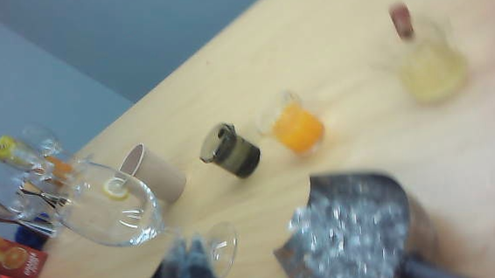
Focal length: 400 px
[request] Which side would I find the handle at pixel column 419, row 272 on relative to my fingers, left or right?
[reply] Right.
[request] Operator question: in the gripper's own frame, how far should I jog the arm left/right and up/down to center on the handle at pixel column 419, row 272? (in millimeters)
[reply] 127 millimeters to the right, 142 millimeters down.
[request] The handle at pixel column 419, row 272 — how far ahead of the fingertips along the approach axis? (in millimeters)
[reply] 93 millimeters.
